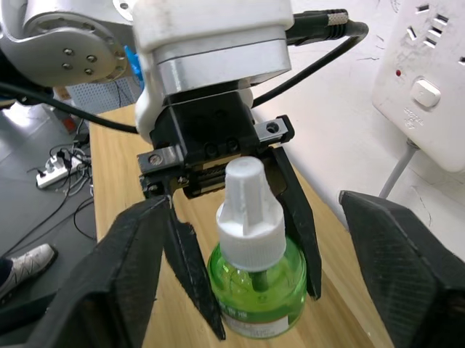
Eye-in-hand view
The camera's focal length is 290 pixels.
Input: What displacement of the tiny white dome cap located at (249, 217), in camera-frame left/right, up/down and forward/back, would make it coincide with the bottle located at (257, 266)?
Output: 0.00 m to the right, 0.02 m down, 0.01 m forward
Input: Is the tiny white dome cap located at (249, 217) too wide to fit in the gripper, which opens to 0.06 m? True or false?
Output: False
